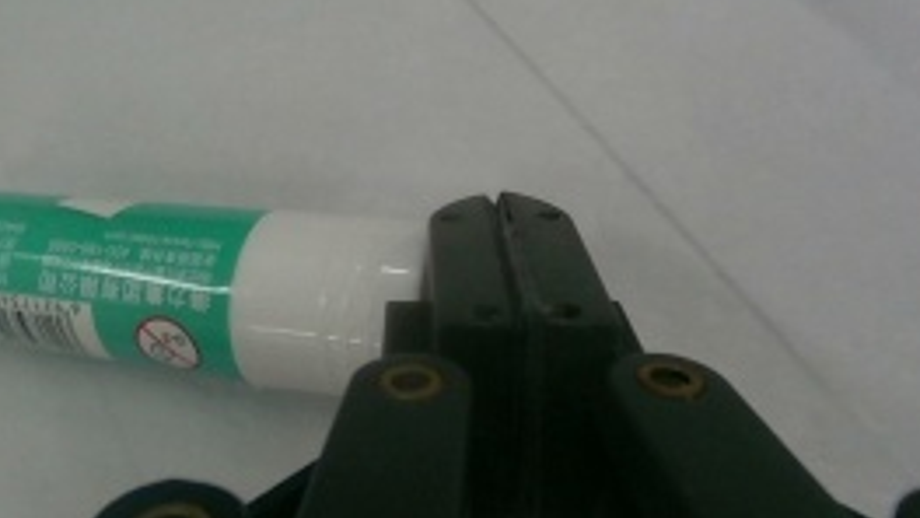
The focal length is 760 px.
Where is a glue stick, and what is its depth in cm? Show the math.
Pixel: (239, 295)
Edges: (119, 360), (133, 203)
Apparent size = sqrt((133 - 119)^2 + (360 - 203)^2) = 158 px
Actual size ≈ 2.3 cm
Depth = focal length * actual size / apparent size = 760 * 2.3 / 158 = 11.1 cm
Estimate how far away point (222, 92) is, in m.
0.145
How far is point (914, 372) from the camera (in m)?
0.104
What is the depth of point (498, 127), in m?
0.130
